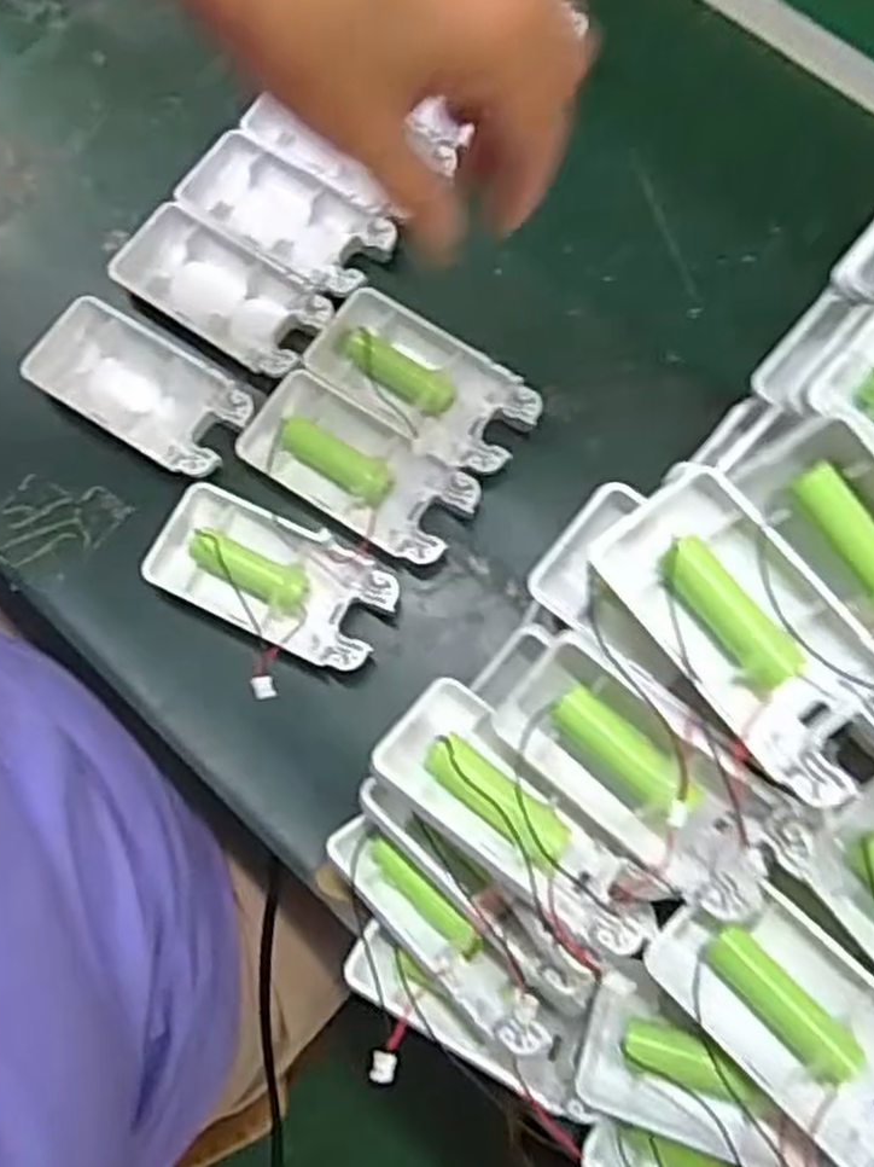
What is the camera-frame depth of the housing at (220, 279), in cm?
40.1
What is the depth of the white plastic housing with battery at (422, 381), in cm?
38.6
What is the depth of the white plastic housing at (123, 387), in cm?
39.2
